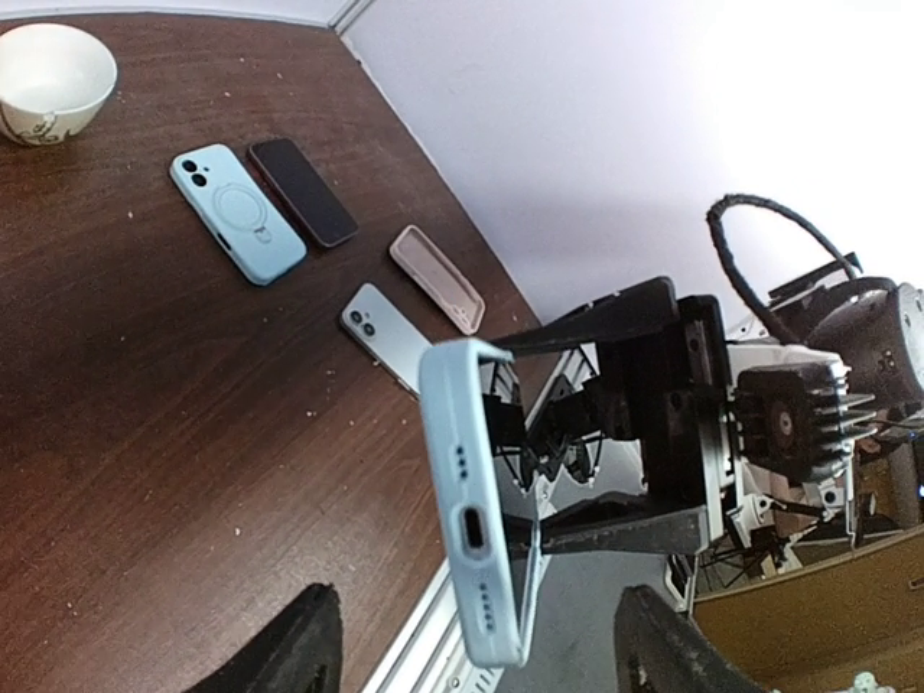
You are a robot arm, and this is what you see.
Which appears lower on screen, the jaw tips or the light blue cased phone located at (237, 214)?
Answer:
The jaw tips
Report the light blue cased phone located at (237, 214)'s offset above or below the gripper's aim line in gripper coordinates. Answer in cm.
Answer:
4.6 cm up
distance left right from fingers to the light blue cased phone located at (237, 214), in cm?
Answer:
22.2 cm left
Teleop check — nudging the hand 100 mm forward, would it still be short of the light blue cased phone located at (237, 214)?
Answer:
Yep
